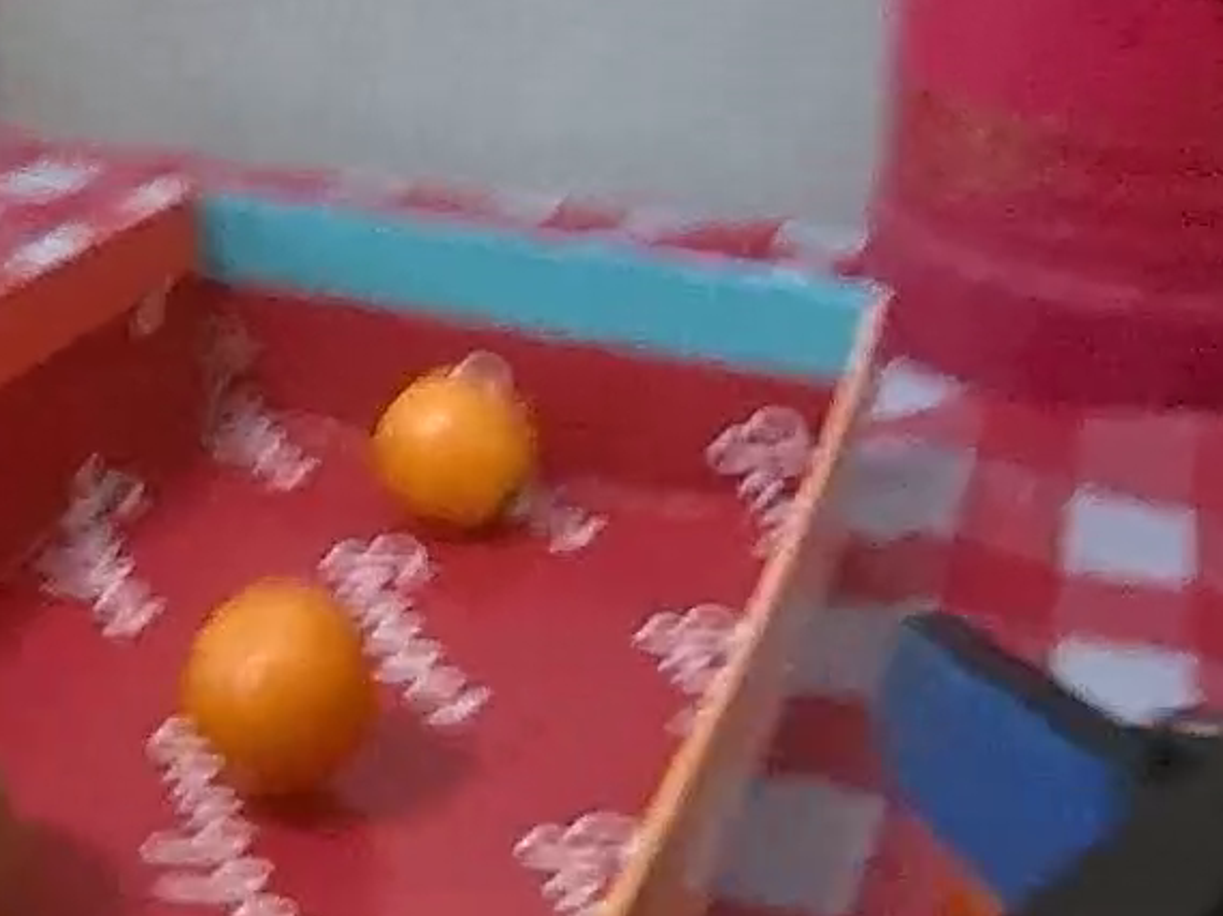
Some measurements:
The small orange at (456,437): how wide (cm)? Number only.
Answer:
3.3
If I'm looking through this camera, how far away is the small orange at (456,437) (cm)? Number only.
Answer:
33.6
